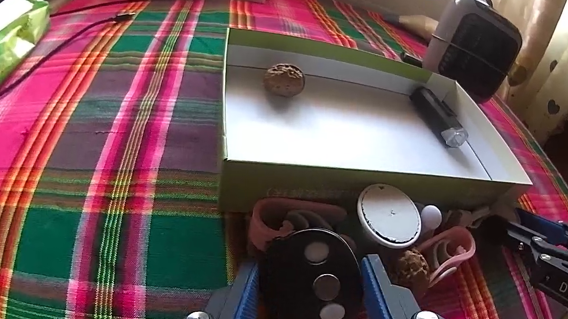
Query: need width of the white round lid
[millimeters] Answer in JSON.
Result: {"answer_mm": 34}
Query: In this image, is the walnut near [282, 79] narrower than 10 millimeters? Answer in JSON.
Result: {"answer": false}
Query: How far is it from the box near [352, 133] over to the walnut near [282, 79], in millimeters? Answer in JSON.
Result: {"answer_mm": 63}
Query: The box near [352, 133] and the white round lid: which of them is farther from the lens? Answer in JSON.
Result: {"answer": "box"}
